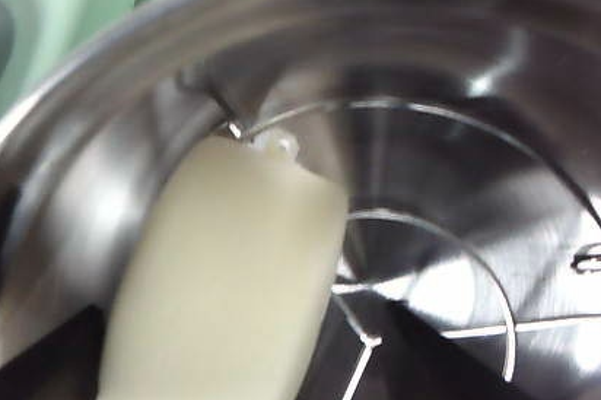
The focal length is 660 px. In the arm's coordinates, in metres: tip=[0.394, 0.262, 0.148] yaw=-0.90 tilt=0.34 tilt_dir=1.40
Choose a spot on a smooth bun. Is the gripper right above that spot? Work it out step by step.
Smooth bun: at (228, 243)
Where the gripper would land: (244, 326)
Error right in the picture ≈ 0.001 m
Error up in the picture ≈ 0.019 m
Picture right, in the arm's axes = (cos(yaw), sin(yaw)) = (cos(-0.90), sin(-0.90)) = (0.622, -0.783)
Picture up, in the arm's axes = (-sin(yaw), cos(yaw)) = (0.783, 0.622)
Move = error right * picture right + error up * picture up = 0.001 * (0.622, -0.783) + 0.019 * (0.783, 0.622) = (0.015, 0.011) m
New position = tip + move = (0.394, 0.262) + (0.015, 0.011) = (0.409, 0.273) m
Length of the move = sqrt(0.015^2 + 0.011^2) = 0.019 m
Lined up (within 0.02 m)? 0.019 < 0.02, so yes
